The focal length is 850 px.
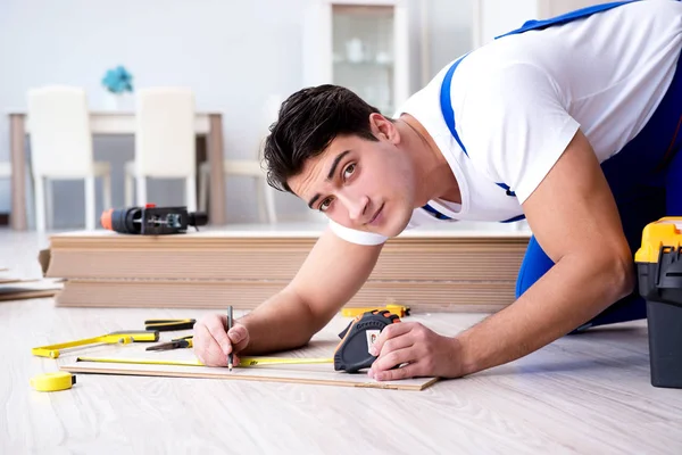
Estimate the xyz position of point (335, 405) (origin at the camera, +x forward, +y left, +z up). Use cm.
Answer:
(139, 1, -29)

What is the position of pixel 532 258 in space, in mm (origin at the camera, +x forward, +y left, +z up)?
(2160, -485, -79)

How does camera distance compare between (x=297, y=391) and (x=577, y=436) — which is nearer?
(x=577, y=436)

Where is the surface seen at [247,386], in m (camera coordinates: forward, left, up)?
(1.57, 0.17, -0.29)

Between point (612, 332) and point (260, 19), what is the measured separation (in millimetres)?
7831

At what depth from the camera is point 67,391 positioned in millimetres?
1542

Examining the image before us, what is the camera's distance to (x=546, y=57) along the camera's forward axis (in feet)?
5.04

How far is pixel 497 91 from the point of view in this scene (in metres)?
1.43

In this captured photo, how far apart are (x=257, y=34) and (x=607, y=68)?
816 cm

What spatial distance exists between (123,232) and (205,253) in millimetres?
346

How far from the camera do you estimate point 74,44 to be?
905cm

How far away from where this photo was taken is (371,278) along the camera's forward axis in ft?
8.80

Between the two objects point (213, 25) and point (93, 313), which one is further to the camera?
point (213, 25)

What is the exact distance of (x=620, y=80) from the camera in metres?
1.63

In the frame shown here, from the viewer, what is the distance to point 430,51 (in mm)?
9516

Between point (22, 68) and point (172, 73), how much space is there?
5.07 ft

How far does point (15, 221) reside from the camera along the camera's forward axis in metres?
7.84

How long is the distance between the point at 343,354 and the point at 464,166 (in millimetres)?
424

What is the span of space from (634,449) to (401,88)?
805cm

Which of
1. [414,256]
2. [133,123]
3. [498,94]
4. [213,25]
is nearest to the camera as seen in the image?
[498,94]

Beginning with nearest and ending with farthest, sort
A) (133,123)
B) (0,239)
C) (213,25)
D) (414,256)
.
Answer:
(414,256) → (0,239) → (133,123) → (213,25)

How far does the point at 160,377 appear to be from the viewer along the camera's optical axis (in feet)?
5.43

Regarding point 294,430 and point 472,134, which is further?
point 472,134
